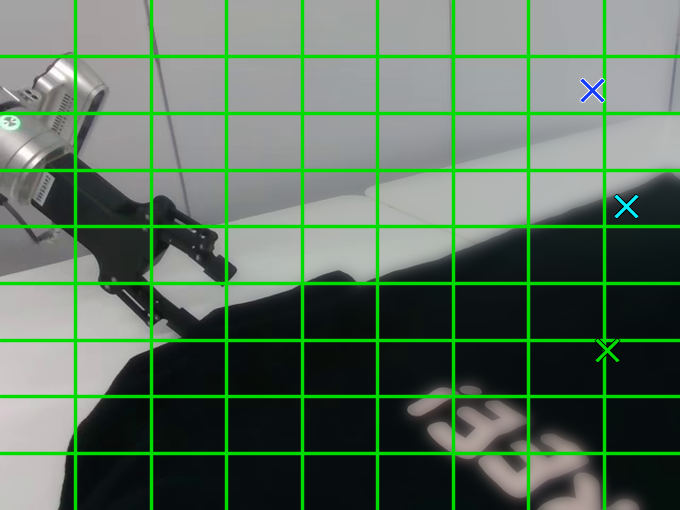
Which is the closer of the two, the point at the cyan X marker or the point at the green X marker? the point at the green X marker
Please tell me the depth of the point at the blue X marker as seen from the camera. about 1.012 m
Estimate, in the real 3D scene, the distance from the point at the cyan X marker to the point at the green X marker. about 0.296 m
